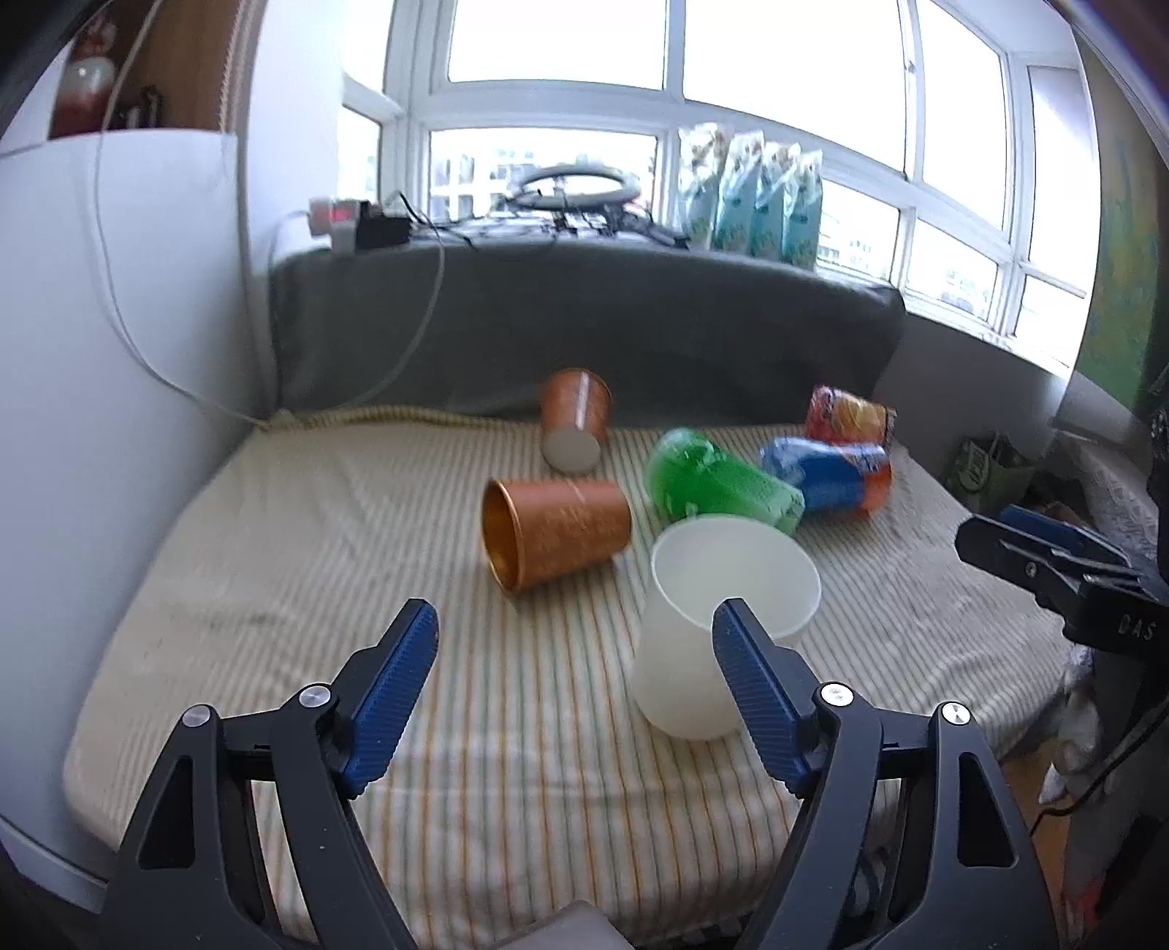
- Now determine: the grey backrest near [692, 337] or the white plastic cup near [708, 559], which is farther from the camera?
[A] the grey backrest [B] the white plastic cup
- A
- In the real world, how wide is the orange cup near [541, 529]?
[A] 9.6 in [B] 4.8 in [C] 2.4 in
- C
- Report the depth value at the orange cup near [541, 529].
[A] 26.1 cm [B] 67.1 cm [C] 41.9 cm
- A
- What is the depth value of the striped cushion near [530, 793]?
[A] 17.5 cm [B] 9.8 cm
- A
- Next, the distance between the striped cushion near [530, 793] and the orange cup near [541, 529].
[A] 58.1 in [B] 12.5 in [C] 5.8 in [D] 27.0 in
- C
